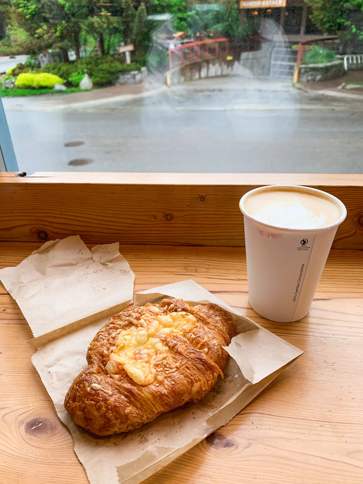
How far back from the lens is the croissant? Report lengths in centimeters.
About 40.7 centimetres
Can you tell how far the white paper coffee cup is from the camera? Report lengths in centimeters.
About 43.5 centimetres
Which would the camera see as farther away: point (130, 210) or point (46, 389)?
Point (130, 210)
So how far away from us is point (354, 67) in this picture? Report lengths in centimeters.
About 55.0 centimetres
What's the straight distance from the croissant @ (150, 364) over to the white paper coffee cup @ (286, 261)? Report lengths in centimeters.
About 14.1 centimetres
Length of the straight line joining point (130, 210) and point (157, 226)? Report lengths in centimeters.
About 3.6 centimetres
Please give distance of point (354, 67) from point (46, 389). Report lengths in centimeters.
About 44.3 centimetres
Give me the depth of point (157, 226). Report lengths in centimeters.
About 59.0 centimetres
